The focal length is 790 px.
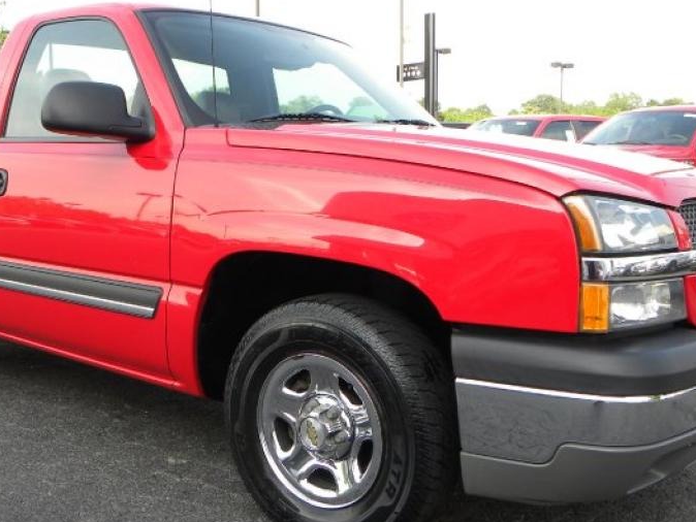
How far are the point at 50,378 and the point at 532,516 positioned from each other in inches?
107

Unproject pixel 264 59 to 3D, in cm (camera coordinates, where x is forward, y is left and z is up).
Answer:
(322, 34, 82)

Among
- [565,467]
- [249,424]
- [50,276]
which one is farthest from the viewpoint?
[50,276]

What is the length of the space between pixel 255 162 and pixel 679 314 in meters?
1.28

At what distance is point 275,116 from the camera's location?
296 cm

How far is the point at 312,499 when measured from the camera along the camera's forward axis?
2433 millimetres

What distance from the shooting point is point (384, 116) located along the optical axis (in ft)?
10.9

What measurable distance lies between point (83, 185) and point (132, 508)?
46.3 inches

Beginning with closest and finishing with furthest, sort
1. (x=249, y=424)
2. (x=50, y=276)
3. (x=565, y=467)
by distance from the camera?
(x=565, y=467)
(x=249, y=424)
(x=50, y=276)

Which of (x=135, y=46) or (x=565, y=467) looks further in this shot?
(x=135, y=46)

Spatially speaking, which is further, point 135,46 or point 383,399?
point 135,46

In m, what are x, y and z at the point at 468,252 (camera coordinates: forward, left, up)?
(2.06, -0.31, 0.02)

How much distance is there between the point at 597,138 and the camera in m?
10.4

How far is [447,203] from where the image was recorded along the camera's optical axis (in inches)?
82.5

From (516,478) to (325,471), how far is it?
0.66m

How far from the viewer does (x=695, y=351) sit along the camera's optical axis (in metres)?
2.07

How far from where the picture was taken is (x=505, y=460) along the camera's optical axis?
208 cm

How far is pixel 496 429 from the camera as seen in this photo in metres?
2.08

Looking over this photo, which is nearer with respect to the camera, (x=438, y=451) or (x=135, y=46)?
(x=438, y=451)

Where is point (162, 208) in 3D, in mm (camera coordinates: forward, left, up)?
(2638, 625, 176)

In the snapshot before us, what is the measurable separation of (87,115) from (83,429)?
4.98 feet

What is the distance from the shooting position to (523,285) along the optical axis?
6.59ft

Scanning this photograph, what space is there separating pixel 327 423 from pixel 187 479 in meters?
0.82
